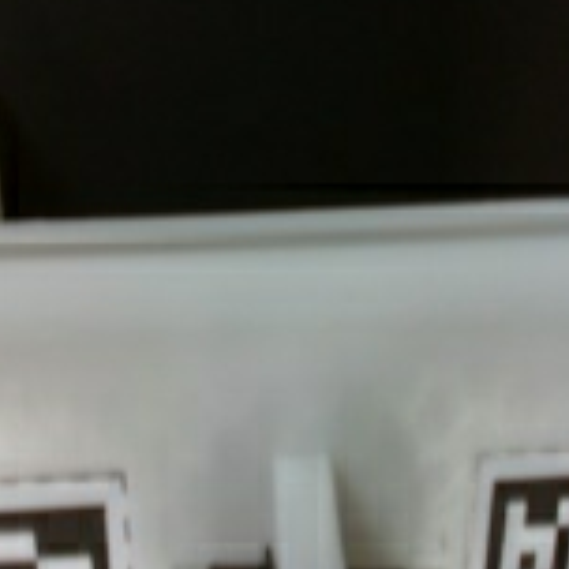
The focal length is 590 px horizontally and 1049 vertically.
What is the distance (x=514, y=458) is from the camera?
0.366 ft

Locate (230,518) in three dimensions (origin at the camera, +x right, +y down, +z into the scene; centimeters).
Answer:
(-1.0, 2.5, 11.1)

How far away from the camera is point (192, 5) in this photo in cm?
13.3

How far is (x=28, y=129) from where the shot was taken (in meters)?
0.134

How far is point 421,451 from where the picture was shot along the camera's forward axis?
11.0 centimetres

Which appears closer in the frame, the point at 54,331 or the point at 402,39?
the point at 54,331

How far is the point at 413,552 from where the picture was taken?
0.115 m

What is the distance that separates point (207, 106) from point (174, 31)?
12 mm

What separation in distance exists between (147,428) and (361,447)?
3.9 cm

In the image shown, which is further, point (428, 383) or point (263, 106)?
point (263, 106)

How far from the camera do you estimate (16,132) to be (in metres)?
0.134

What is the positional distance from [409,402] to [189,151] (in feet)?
0.206

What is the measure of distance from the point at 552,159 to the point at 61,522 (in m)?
0.122

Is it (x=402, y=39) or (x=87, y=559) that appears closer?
(x=87, y=559)

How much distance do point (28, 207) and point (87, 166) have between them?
0.015 metres

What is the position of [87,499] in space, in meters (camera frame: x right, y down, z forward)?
(-0.036, 0.022, 0.108)

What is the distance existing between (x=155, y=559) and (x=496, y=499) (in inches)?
2.55

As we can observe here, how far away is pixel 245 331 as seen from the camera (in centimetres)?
10.2

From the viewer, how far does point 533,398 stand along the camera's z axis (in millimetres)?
109

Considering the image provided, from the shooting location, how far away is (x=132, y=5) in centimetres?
13.2

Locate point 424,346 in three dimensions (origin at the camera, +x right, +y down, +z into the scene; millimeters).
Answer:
(25, 6, 105)
